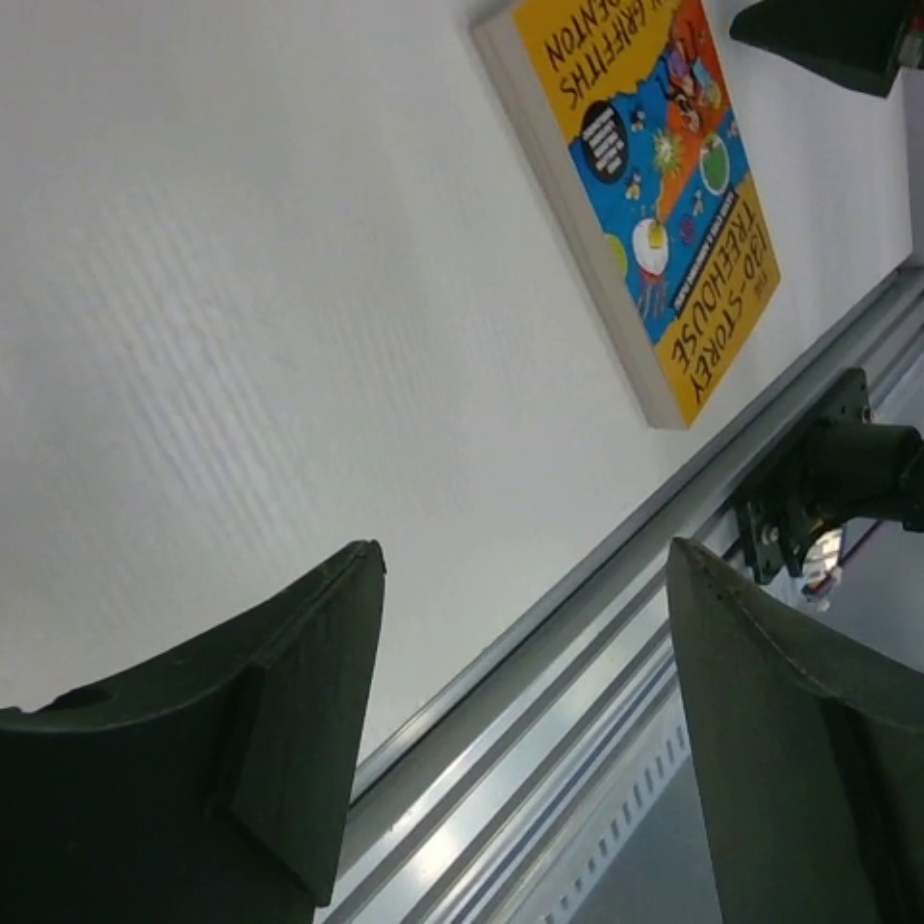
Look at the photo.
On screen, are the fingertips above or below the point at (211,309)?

The fingertips appear below the point at (211,309) in the picture.

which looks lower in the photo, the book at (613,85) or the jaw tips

In the photo, the jaw tips appear lower than the book at (613,85).

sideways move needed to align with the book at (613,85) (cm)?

Maybe 3.5 cm to the right.

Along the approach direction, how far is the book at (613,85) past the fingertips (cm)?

23.3 cm.

